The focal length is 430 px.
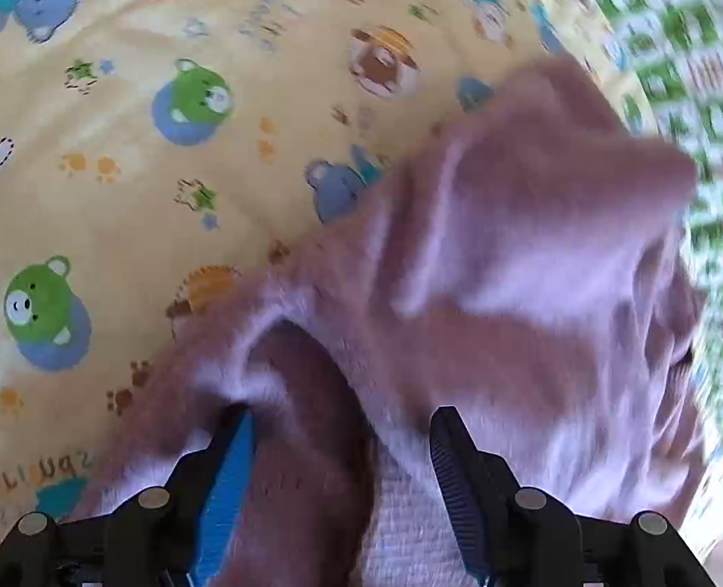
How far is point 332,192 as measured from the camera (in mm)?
111

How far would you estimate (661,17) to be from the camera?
0.212 m

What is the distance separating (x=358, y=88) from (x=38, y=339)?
0.106 meters

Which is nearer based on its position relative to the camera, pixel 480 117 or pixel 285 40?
pixel 285 40

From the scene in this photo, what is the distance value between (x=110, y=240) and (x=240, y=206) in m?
0.031

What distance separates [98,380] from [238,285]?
3.8cm

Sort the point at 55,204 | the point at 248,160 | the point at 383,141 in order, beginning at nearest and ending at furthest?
the point at 55,204 < the point at 248,160 < the point at 383,141

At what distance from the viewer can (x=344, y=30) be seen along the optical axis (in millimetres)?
114

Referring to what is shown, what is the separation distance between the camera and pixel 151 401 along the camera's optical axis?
0.261 ft

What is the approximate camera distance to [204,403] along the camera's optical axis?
0.086 m

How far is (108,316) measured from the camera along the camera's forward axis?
7.7 cm

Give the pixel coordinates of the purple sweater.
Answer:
(526, 269)

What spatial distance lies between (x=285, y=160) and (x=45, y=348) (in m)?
0.071

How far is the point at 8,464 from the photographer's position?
0.193ft

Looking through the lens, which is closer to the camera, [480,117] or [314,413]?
[314,413]

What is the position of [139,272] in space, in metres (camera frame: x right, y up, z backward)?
(-0.046, 0.005, -0.081)

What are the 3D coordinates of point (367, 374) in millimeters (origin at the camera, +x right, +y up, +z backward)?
(2, -19, -102)

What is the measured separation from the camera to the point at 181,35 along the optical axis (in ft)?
0.285
